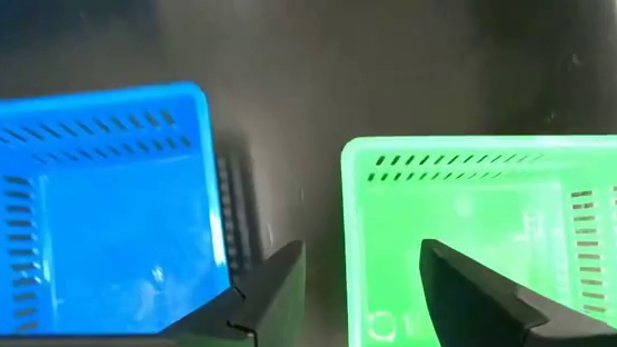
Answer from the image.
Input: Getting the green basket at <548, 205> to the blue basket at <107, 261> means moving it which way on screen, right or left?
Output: left
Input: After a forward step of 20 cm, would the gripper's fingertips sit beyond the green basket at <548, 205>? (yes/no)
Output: Yes.
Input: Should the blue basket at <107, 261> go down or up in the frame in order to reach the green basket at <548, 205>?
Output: up
